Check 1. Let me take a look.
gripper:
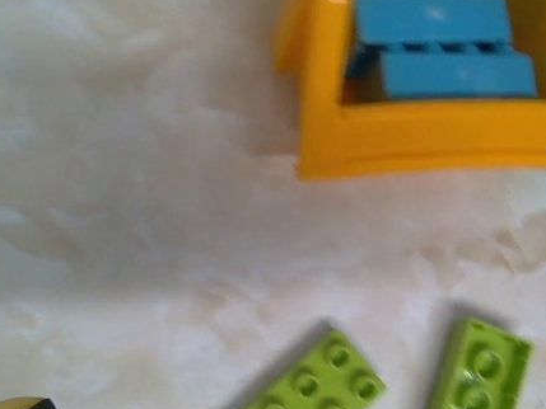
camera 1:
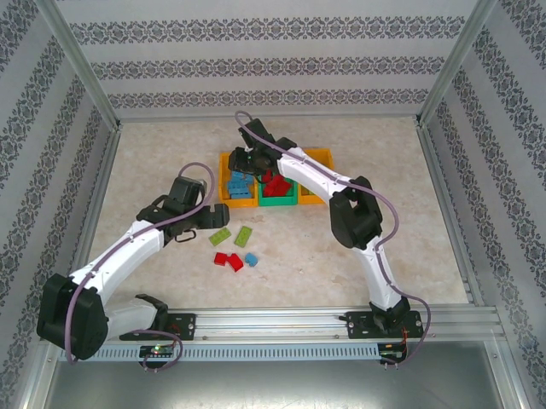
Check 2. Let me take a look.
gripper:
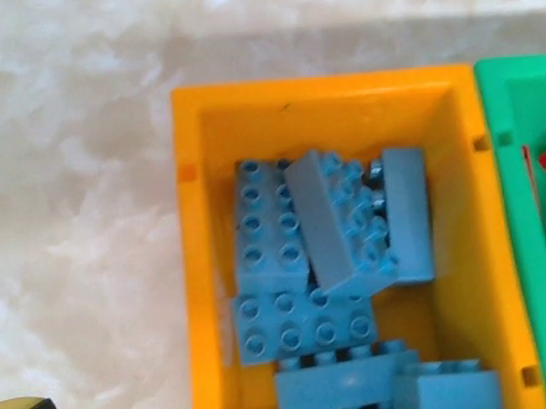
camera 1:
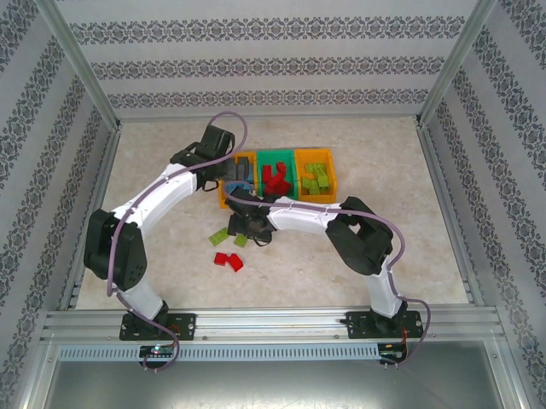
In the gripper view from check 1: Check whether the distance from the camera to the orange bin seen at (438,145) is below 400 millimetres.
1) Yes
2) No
1)
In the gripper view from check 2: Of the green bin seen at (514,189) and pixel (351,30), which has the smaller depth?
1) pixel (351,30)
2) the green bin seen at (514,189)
2)
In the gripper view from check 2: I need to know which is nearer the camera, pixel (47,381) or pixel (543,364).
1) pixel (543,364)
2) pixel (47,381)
1)
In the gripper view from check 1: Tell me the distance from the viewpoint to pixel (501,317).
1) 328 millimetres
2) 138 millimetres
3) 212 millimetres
3)
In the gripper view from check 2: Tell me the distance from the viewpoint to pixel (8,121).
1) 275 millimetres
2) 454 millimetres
1)
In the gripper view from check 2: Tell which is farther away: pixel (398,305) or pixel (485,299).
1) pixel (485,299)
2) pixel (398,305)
2)
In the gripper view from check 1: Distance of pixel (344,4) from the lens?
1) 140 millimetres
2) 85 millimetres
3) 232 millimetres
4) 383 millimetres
1)
